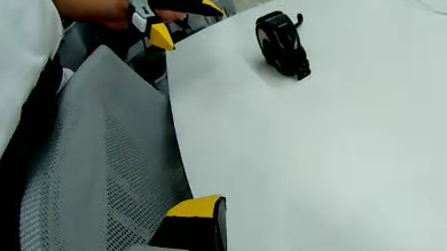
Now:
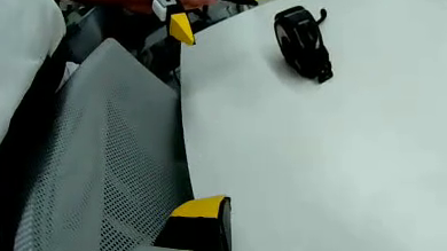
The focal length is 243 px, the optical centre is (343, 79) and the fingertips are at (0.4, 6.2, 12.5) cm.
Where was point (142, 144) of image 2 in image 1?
[139, 144]
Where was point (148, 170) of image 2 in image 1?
[147, 167]
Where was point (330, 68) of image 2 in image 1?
[308, 66]
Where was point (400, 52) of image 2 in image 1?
[372, 49]
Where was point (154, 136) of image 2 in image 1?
[149, 137]
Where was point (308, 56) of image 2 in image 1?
[288, 56]
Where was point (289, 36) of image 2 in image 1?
[270, 38]
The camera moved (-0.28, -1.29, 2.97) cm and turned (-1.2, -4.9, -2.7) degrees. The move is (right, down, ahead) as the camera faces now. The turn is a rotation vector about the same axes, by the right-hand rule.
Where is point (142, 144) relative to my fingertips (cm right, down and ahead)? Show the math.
Match in image 1: (139, 144)
Lens distortion: too large to triangulate
Depth by eye: about 20.5 cm
Right of the camera: about -23.6 cm
Down from the camera: about 7.7 cm
From the fingertips = (right, down, depth) - fingertips = (-23.6, 7.7, 20.5) - (0.4, 6.2, 12.5) = (-24.0, 1.5, 8.0) cm
Between the fingers? no
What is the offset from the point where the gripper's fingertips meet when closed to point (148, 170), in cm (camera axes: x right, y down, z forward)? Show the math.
Match in image 1: (147, 167)
Lens distortion: too large to triangulate
Depth by eye: about 19.1 cm
Right of the camera: about -21.7 cm
Down from the camera: about 10.1 cm
From the fingertips = (right, down, depth) - fingertips = (-21.7, 10.1, 19.1) - (0.4, 6.2, 12.5) = (-22.1, 3.9, 6.6) cm
Between the fingers? no
